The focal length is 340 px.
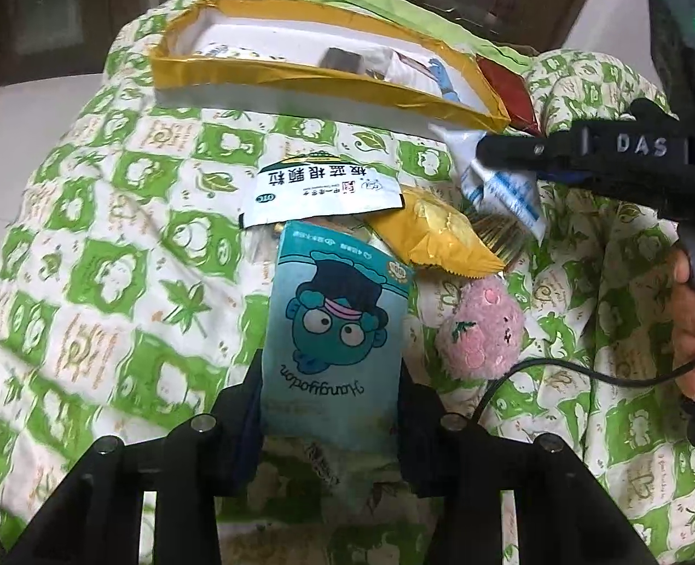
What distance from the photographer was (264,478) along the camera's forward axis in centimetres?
11.1

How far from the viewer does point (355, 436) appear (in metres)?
0.090

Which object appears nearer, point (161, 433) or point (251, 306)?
point (161, 433)

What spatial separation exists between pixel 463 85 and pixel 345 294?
0.321m

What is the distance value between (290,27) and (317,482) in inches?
16.53

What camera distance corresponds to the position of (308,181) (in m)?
0.167

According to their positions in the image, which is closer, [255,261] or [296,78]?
[255,261]

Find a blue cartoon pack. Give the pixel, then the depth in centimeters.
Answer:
(338, 334), 9.9 centimeters

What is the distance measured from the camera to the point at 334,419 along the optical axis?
90 millimetres

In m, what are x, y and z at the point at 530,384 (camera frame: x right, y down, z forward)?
(0.104, 0.058, 0.165)

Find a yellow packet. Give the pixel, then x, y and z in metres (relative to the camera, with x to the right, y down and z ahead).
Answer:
[445,235], at (0.047, -0.022, 0.155)

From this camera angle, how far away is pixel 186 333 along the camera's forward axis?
0.134 meters

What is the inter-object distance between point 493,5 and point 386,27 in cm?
88.1

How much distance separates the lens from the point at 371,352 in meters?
0.099

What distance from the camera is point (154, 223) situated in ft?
0.506

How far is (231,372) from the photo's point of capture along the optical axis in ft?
0.442

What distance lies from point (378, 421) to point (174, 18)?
1.119ft

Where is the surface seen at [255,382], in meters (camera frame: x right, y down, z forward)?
(-0.027, 0.031, 0.096)

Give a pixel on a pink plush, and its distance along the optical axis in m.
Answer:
(480, 334), 0.158 m

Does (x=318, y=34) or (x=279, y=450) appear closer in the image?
(x=279, y=450)

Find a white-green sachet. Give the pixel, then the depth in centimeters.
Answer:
[324,191], 16.6 centimeters

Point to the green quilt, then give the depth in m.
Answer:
[111, 284], 0.131 m
